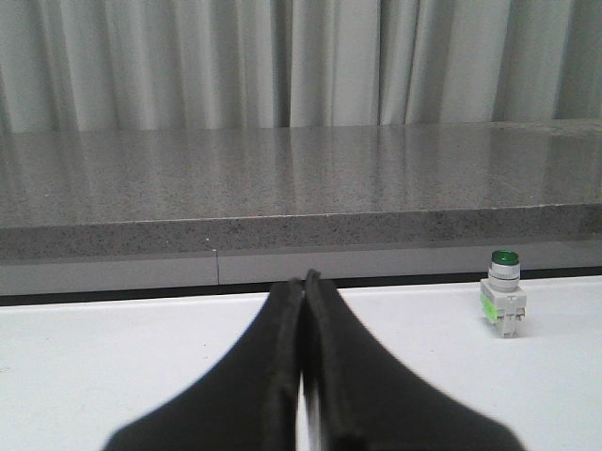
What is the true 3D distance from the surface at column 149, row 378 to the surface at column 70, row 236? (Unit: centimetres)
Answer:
Approx. 19.2 cm.
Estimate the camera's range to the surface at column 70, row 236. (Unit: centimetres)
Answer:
Approx. 50.4 cm.
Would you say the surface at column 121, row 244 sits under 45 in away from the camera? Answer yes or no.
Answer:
Yes.
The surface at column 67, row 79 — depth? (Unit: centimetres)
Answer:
Approx. 107.2 cm.
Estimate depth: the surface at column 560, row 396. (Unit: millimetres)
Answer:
Approx. 373 mm.
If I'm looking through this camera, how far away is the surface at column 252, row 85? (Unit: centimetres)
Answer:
Approx. 111.2 cm.
